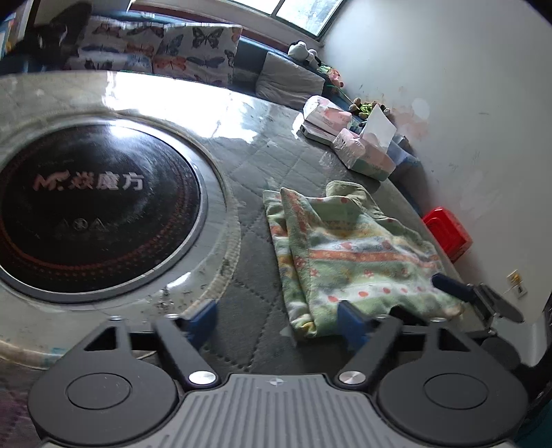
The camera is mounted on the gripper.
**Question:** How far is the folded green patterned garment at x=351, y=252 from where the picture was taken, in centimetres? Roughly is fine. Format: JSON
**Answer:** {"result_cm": 27}

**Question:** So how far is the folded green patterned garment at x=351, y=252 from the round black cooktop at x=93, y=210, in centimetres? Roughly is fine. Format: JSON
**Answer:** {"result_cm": 25}

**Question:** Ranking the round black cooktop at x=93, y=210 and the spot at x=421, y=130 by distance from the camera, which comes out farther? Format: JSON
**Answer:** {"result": "spot at x=421, y=130"}

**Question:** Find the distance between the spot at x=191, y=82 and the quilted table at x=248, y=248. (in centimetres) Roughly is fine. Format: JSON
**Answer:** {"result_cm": 43}

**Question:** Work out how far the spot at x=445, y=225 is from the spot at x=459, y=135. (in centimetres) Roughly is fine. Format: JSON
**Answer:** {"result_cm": 76}

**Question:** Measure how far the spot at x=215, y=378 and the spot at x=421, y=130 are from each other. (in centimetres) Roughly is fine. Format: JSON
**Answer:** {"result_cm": 213}

